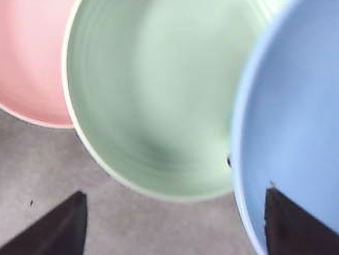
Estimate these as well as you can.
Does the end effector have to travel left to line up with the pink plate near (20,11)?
yes
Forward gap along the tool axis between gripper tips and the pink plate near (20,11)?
328mm
